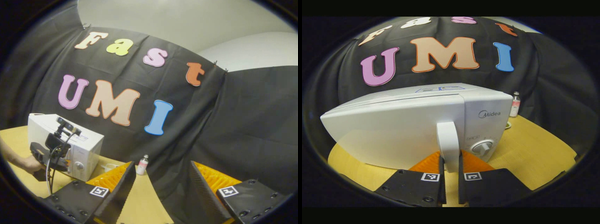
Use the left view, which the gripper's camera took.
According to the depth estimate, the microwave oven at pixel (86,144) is 0.455 m from the camera.
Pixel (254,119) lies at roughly 0.465 m from the camera.
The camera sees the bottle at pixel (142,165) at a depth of 0.745 m.
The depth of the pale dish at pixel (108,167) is 0.705 m.
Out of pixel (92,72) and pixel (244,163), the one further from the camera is pixel (92,72).
